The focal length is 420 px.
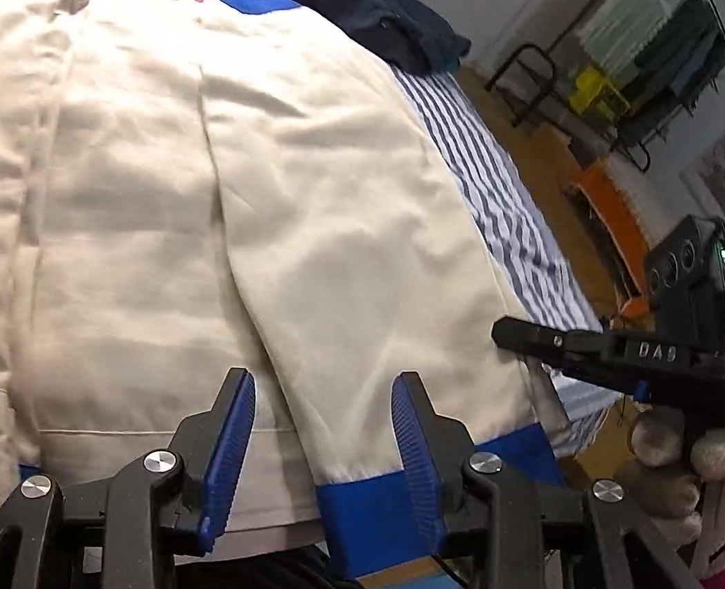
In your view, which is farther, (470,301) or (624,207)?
(624,207)

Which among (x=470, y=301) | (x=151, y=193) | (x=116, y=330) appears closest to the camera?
(x=116, y=330)

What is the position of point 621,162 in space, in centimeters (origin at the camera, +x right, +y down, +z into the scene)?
(135.8, -65.9, 182.9)

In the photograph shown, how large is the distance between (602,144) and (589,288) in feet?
5.775

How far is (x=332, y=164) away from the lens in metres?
0.298

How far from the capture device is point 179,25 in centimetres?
32.6

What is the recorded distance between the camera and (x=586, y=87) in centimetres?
210.0

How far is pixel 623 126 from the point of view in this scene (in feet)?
7.697

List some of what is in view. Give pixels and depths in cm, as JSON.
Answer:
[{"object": "jacket", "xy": [156, 198], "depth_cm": 22.2}, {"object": "bed", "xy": [491, 170], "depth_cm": 51.5}]

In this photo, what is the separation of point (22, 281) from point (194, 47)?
271 millimetres

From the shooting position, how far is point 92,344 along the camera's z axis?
0.162 meters

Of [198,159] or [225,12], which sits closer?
[198,159]

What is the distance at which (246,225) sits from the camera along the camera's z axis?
0.241 meters

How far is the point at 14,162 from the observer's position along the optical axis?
16.8 cm

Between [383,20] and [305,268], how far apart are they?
18.94 inches

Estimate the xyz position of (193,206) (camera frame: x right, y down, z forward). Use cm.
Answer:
(-9.9, -5.2, 23.3)

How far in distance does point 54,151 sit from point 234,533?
234mm

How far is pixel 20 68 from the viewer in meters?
0.190
